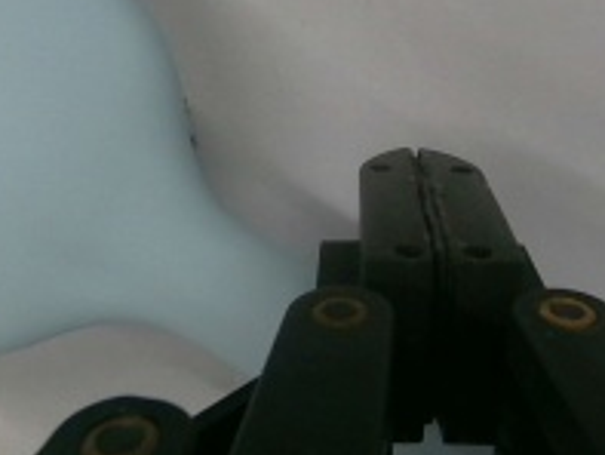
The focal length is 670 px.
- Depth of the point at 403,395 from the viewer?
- 3.2 inches
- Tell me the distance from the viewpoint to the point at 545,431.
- 2.5 inches
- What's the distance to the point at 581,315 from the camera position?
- 2.9 inches
